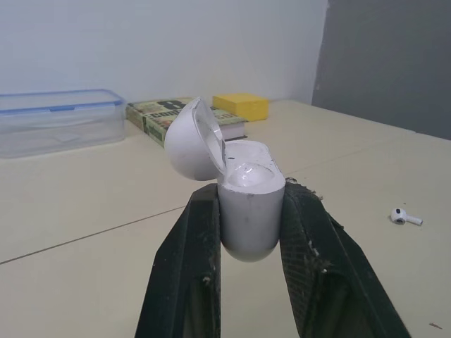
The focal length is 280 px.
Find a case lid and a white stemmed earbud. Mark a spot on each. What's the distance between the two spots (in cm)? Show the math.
Case lid: pixel (194, 146), depth ≈ 7.7 cm
White stemmed earbud: pixel (399, 216), depth ≈ 28.7 cm
Gap across the image ≈ 19.9 cm
Depth gap = 28.7 - 7.7 = 21.0 cm
Straight-line distance = √(gap across the image² + depth gap²) = √(19.9² + 21.0²) = 28.9 cm
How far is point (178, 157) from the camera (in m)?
0.079
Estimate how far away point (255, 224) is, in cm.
7.9
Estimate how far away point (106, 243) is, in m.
0.254
